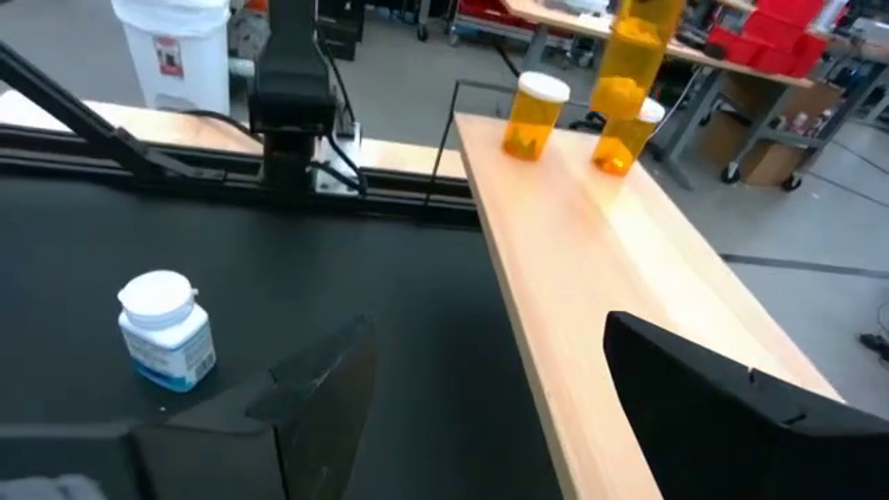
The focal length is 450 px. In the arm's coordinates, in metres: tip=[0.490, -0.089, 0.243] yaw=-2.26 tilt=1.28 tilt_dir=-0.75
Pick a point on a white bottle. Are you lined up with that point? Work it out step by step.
White bottle: pixel (161, 320)
Where the gripper would land, going straight down: below the picture
Error right in the picture ≈ -0.165 m
Error up in the picture ≈ 0.125 m
Picture right, in the arm's axes = (cos(yaw), sin(yaw)) = (cos(-2.26), sin(-2.26)) = (-0.636, -0.772)
Picture up, in the arm's axes = (-sin(yaw), cos(yaw)) = (0.772, -0.636)
Move = error right · picture right + error up · picture up = -0.165 · (-0.636, -0.772) + 0.125 · (0.772, -0.636) = (0.201, 0.048) m
New position = tip + move = (0.490, -0.089) + (0.201, 0.048) = (0.691, -0.041) m
Distance to move = √(0.201² + 0.048²) = 0.207 m
Lined up (within 0.02 m)? 0.207 ≥ 0.02, so no
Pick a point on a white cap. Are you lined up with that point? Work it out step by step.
White cap: pixel (542, 85)
Where the gripper would land, going straight down: below the picture
Error right in the picture ≈ 0.076 m
Error up in the picture ≈ 0.315 m
Picture right, in the arm's axes = (cos(yaw), sin(yaw)) = (cos(-2.26), sin(-2.26)) = (-0.636, -0.772)
Picture up, in the arm's axes = (-sin(yaw), cos(yaw)) = (0.772, -0.636)
Move = error right · picture right + error up · picture up = 0.076 · (-0.636, -0.772) + 0.315 · (0.772, -0.636) = (0.195, -0.259) m
New position = tip + move = (0.490, -0.089) + (0.195, -0.259) = (0.685, -0.348) m
Distance to move = √(0.195² + (-0.259)²) = 0.324 m
Lined up (within 0.02 m)? 0.324 ≥ 0.02, so no
